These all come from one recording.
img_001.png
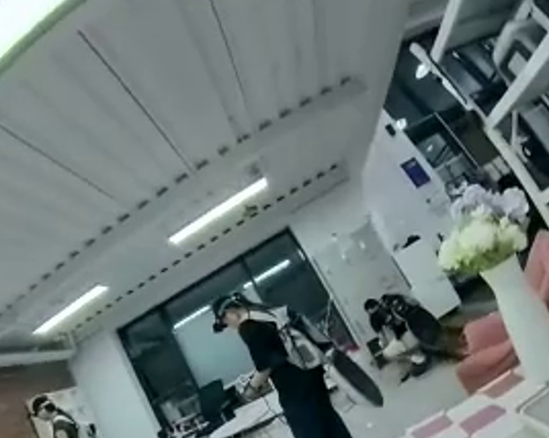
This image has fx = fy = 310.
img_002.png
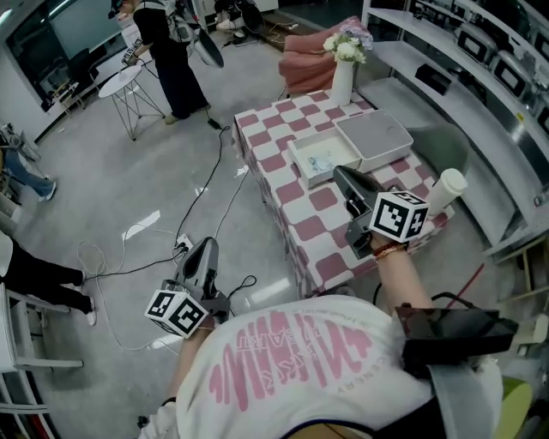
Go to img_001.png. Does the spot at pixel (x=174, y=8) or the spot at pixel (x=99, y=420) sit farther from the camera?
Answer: The spot at pixel (x=99, y=420) is deeper.
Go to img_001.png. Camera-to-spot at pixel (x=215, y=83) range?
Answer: Somewhere near 2.45 metres.
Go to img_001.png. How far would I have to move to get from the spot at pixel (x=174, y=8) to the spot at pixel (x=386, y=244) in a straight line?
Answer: It comes to 3.84 metres.
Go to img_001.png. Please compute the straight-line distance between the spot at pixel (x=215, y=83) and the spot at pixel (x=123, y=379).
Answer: It's about 4.33 metres.
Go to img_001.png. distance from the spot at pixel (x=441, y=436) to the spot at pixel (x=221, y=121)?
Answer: Estimated: 2.84 metres.
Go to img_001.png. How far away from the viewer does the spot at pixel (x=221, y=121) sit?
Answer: 2.87 metres.
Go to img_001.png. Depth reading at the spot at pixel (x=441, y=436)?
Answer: The camera is 0.48 metres from the spot at pixel (x=441, y=436).
